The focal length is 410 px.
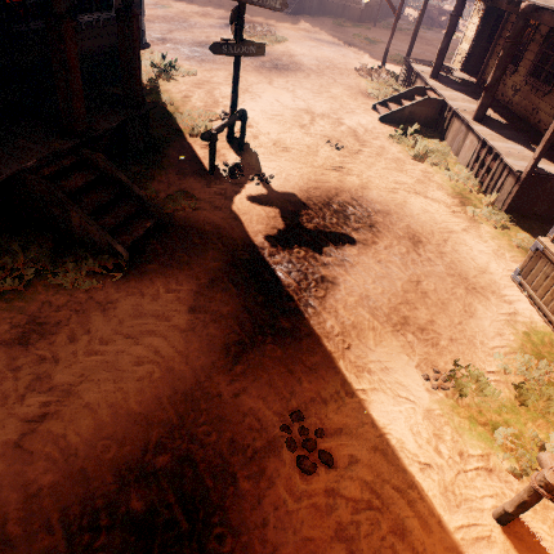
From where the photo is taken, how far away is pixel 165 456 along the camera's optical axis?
160 inches

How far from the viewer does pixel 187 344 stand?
16.9 ft

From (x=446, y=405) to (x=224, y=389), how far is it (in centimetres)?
270

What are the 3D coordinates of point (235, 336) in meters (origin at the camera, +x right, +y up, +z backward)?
(-0.56, -0.78, -5.38)

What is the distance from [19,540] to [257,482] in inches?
80.8

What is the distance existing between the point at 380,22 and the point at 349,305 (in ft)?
98.2

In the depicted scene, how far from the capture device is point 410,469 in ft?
14.5

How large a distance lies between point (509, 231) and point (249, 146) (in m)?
6.10

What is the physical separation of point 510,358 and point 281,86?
1177 cm

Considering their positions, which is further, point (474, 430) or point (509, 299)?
point (509, 299)

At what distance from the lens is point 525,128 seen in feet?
36.6

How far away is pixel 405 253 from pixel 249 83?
31.2 ft

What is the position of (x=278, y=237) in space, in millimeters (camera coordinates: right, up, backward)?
(18, 698, -7280)

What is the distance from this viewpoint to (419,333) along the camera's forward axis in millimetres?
6028

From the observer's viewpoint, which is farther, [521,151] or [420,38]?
[420,38]

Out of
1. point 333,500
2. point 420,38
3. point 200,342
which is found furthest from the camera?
point 420,38

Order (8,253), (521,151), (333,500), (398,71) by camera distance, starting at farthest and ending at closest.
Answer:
(398,71), (521,151), (8,253), (333,500)

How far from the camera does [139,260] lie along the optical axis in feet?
20.4

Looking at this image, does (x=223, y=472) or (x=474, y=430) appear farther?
(x=474, y=430)

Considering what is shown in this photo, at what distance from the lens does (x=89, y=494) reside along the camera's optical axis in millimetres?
3704

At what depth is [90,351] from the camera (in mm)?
4853

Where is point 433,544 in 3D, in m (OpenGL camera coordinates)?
(1.44, -2.47, -3.90)

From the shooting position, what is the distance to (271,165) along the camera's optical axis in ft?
30.7
